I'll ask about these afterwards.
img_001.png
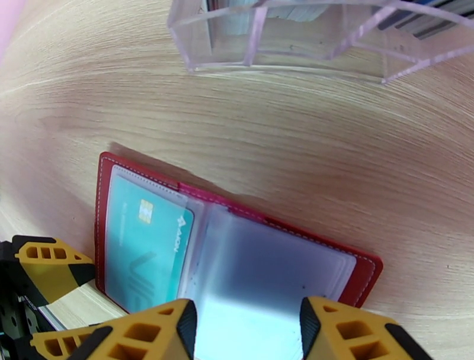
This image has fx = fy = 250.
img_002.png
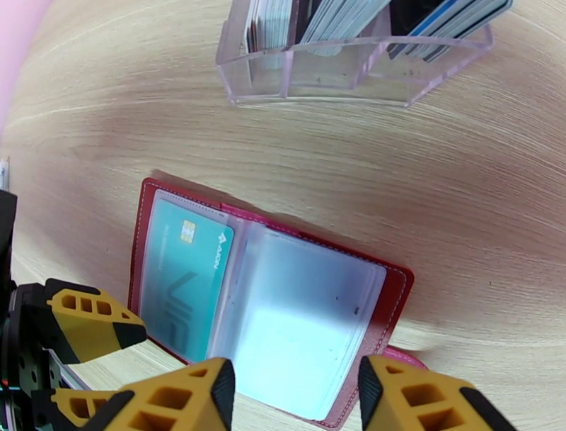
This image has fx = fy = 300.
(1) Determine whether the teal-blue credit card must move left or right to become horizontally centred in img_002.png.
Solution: right
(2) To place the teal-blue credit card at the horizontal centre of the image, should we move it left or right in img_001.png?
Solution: right
